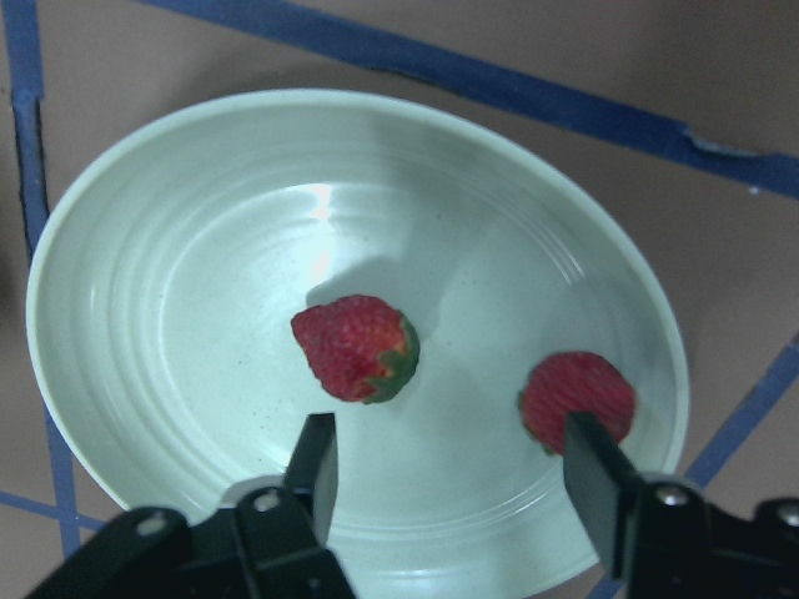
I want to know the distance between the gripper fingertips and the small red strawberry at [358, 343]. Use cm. 3.6
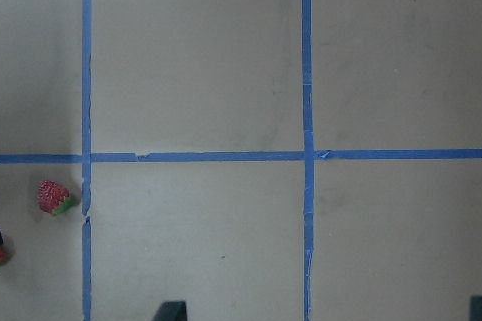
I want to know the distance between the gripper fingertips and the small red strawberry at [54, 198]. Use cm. 41.4
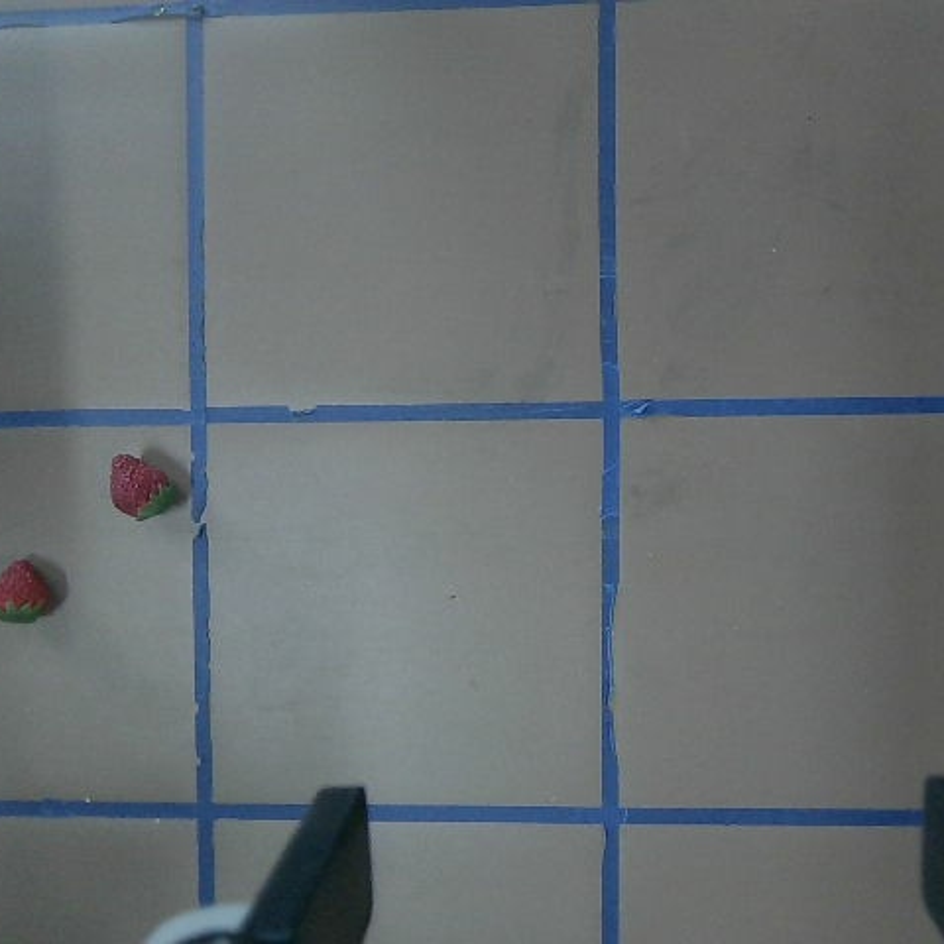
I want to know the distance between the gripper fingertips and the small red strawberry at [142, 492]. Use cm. 44.0
